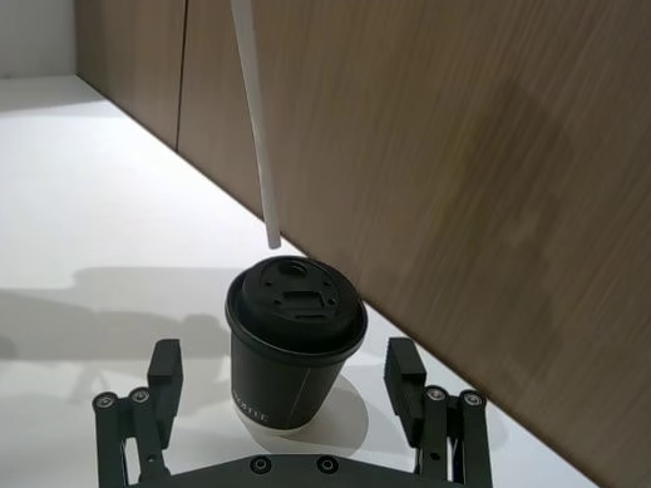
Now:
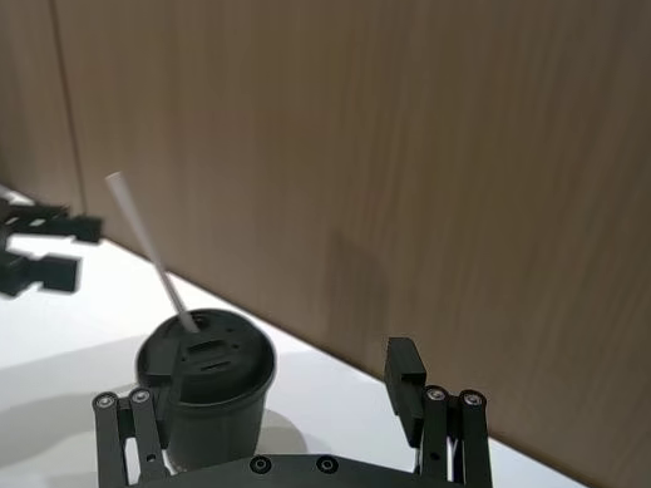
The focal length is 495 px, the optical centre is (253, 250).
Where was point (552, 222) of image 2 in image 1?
out of view
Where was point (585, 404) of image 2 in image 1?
out of view
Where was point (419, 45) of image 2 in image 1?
[554, 18]
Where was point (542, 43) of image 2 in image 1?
out of view
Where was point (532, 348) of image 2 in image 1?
[606, 360]
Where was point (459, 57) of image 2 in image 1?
[600, 36]
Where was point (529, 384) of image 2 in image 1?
[594, 397]
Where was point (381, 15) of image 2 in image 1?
out of view
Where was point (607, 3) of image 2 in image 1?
out of view
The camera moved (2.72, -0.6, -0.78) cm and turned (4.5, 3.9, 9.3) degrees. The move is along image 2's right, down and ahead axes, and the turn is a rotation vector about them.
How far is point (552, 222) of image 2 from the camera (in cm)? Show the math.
Match in image 1: out of view, so can't triangulate
Depth by eye ≈ 29.7 cm
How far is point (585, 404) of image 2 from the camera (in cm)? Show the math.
Match in image 1: out of view, so can't triangulate
Depth by eye ≈ 32.4 cm
